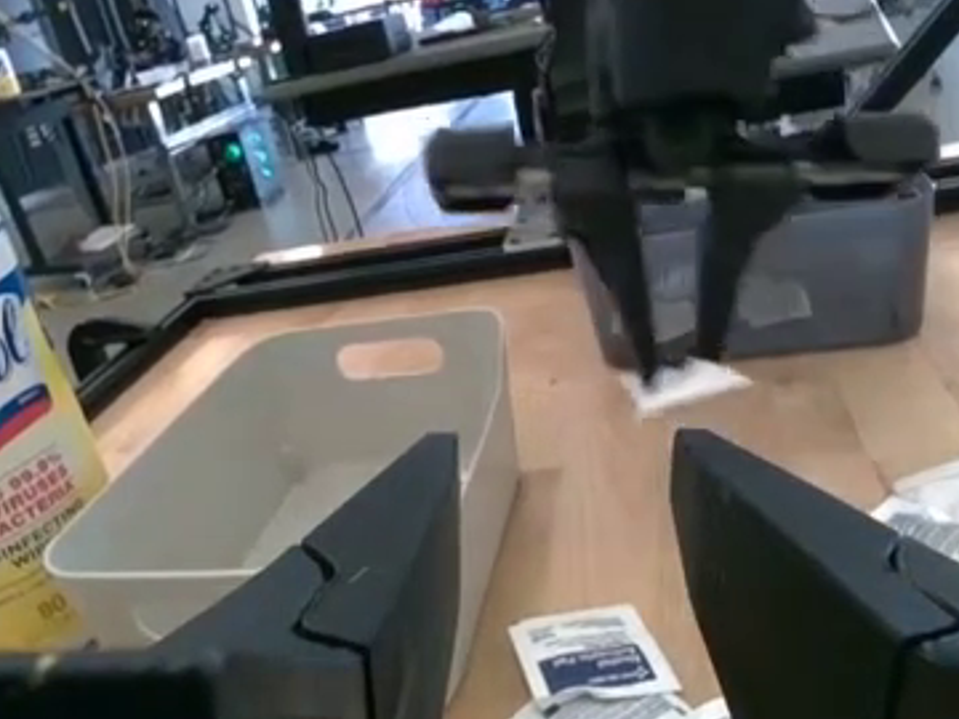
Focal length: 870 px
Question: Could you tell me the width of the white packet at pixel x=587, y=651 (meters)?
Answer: 0.048 m

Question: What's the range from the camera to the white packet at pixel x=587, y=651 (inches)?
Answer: 11.9 in

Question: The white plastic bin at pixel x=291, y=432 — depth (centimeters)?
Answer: 46.1 cm

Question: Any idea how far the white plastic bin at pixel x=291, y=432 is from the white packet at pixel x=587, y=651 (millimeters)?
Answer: 217 mm

